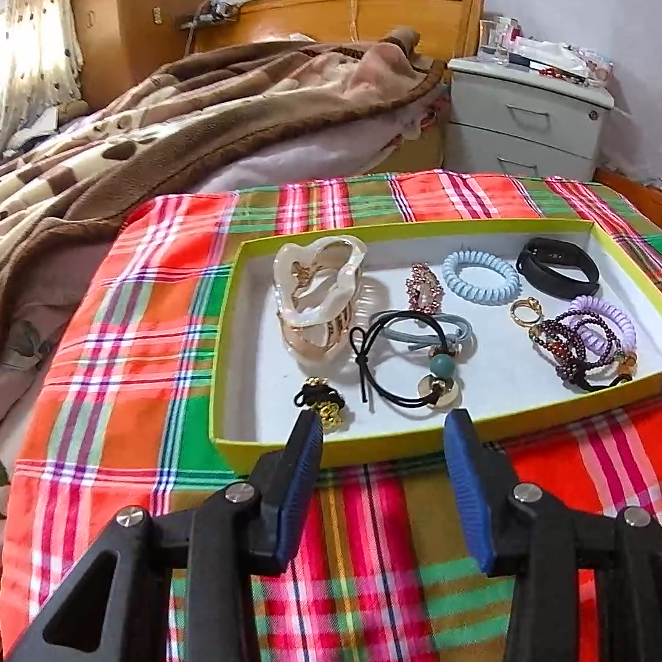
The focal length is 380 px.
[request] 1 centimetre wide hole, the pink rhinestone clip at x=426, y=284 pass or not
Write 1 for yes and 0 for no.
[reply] 0
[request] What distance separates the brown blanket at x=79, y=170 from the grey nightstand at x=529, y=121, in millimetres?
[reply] Roughly 1002 millimetres
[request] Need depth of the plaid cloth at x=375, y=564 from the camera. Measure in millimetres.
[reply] Roughly 136 millimetres
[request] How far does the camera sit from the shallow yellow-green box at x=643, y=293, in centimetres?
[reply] Roughly 22.8 centimetres
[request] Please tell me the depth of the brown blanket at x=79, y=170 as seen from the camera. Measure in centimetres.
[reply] Roughly 54.2 centimetres
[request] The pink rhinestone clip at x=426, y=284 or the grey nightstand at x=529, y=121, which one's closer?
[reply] The pink rhinestone clip
